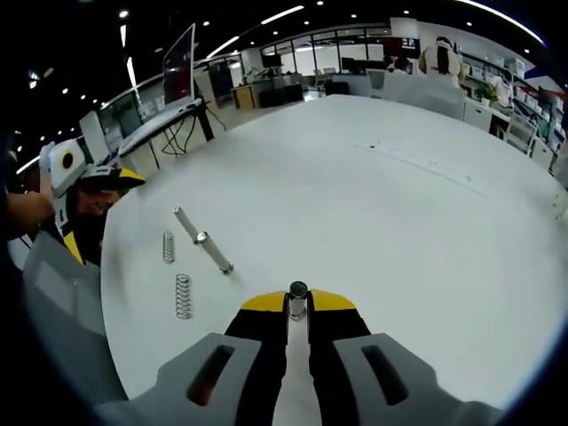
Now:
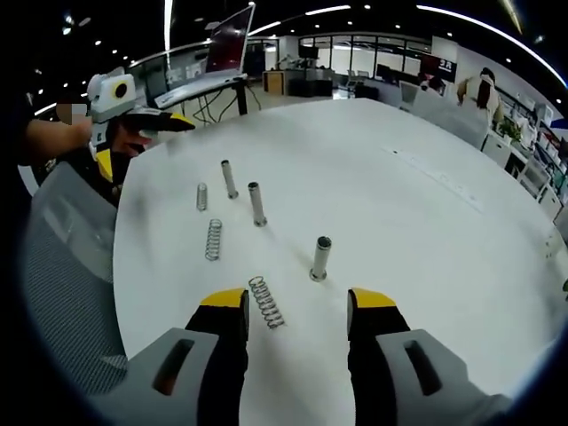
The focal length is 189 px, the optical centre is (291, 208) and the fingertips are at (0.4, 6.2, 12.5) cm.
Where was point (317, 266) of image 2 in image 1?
[293, 310]
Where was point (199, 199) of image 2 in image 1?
[165, 250]
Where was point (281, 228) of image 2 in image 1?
[250, 272]
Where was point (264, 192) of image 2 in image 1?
[230, 230]
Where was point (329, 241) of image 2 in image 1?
[302, 289]
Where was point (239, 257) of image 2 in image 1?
[210, 312]
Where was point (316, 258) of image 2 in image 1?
[291, 305]
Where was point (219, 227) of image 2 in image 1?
[186, 281]
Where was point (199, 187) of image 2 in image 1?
[164, 236]
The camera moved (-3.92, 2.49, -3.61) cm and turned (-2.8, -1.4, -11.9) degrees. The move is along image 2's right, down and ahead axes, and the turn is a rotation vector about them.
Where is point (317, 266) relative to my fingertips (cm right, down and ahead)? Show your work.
Match in image 1: (293, 310)
Lens distortion: too large to triangulate
Depth by eye ≈ 16.2 cm
Right of the camera ≈ 2.3 cm
Down from the camera ≈ 5.2 cm
Offset = (right, down, depth) − fingertips = (2.3, 5.2, 16.2) − (0.4, 6.2, 12.5) = (1.9, -1.0, 3.7) cm
Would the fingertips close on that exact spot? no
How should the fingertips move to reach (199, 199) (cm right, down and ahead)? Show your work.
Match in image 1: (165, 250)
Lens distortion: too large to triangulate
Depth by eye ≈ 25.9 cm
Right of the camera ≈ -13.8 cm
Down from the camera ≈ -1.4 cm
Offset = (right, down, depth) − fingertips = (-13.8, -1.4, 25.9) − (0.4, 6.2, 12.5) = (-14.2, -7.6, 13.4) cm
Would the fingertips close on that exact spot? no
